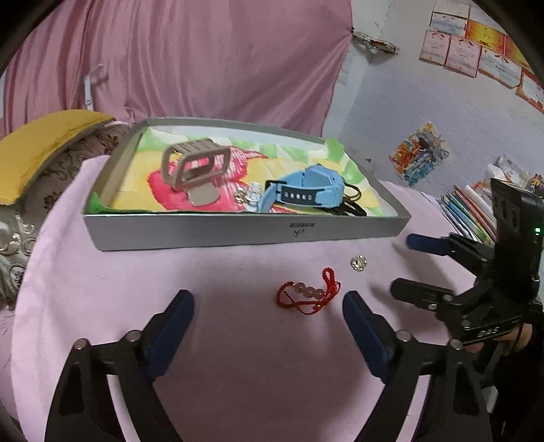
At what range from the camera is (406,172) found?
0.95m

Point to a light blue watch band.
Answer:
(306, 189)

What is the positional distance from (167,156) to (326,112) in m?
1.42

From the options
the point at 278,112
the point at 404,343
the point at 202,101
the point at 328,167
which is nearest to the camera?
the point at 404,343

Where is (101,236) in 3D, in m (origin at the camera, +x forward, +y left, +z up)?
(0.112, 0.117, 0.000)

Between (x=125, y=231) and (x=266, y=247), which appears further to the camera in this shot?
(x=266, y=247)

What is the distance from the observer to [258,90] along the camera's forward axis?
1.02 metres

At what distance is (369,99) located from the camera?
1.10 meters

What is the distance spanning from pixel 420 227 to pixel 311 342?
326mm

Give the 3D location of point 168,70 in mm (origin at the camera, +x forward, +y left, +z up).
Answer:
(782, 558, 927)

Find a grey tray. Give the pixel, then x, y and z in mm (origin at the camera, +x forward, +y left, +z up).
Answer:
(238, 232), at (152, 22, 3)

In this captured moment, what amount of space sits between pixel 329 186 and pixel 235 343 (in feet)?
0.54

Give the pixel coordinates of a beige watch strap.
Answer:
[195,166]

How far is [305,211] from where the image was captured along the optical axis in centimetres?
22.4

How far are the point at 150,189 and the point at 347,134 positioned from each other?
1546 mm

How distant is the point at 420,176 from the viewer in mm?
862

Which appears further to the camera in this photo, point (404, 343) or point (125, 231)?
point (125, 231)

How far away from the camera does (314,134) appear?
1340 millimetres

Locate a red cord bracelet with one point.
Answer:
(308, 294)

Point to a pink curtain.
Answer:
[204,61]

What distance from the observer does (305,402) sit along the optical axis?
0.09 metres

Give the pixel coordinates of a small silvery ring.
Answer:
(357, 261)

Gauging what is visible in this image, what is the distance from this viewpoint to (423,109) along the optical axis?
74.9 cm
